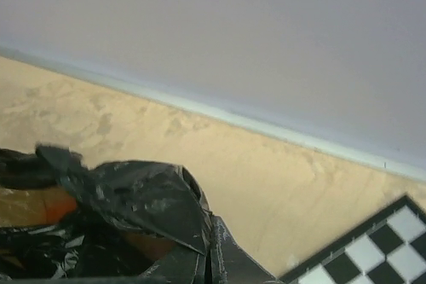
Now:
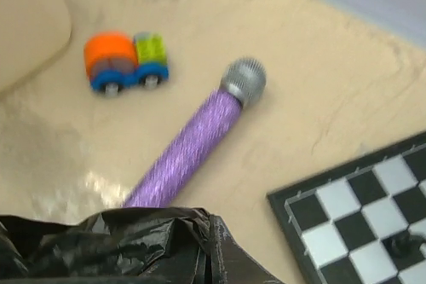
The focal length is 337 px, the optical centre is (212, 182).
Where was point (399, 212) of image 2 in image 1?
out of view
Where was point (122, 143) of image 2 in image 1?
out of view
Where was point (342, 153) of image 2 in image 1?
[274, 266]
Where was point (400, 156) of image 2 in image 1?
[321, 265]
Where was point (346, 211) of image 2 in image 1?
out of view
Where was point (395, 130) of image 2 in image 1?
[318, 236]
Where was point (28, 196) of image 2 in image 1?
out of view
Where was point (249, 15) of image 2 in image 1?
[180, 151]
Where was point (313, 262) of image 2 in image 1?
out of view
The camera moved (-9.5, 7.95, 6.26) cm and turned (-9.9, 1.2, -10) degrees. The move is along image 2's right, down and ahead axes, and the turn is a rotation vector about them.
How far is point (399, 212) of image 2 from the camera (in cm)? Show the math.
Match in image 1: out of view, so can't triangulate
Depth by eye ≈ 34.6 cm
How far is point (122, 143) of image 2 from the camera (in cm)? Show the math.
Match in image 1: out of view, so can't triangulate
Depth by eye ≈ 39.1 cm
